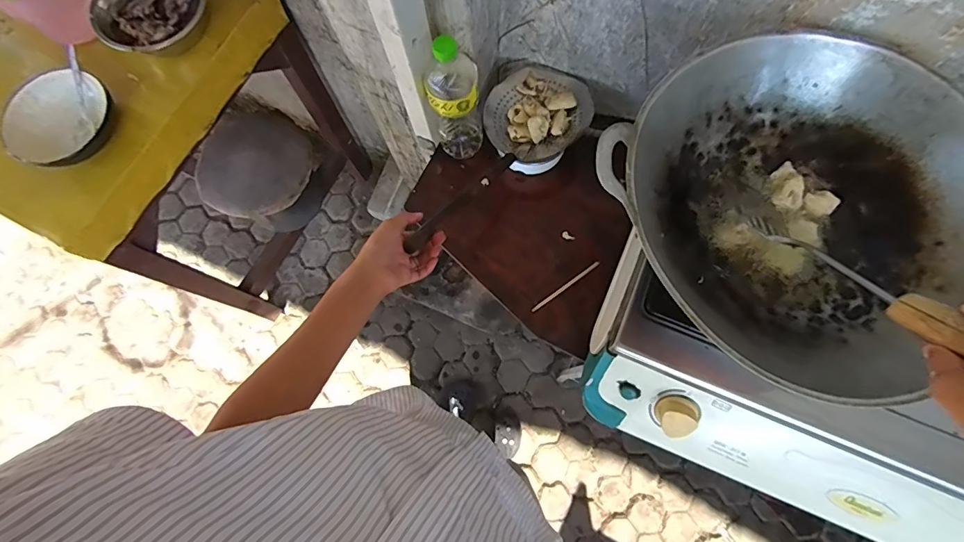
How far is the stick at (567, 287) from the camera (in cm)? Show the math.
Edge pixels: (531, 311), (599, 262)
Real size ≈ 13.7 cm
Size in the image = sqrt((599 - 531)^2 + (311 - 262)^2) = 84 px
Focal length ≈ 440 px
Distance = focal length * real size / size in the image = 440 * 13.7 / 84 = 71.8 cm
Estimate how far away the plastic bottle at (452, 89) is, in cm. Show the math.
Edge pixels: (447, 34), (456, 159)
Real size ≈ 19.3 cm
Size in the image = sqrt((456 - 447)^2 + (159 - 34)^2) = 125 px
Distance = focal length * real size / size in the image = 440 * 19.3 / 125 = 67.9 cm
